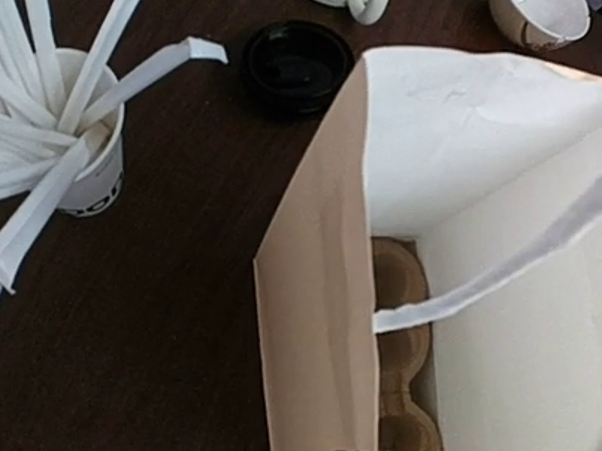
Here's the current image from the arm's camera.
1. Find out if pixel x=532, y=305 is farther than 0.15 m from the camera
yes
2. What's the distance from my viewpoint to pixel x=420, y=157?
approximately 0.233 m
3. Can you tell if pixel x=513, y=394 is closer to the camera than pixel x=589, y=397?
no
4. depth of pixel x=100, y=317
approximately 0.342 m
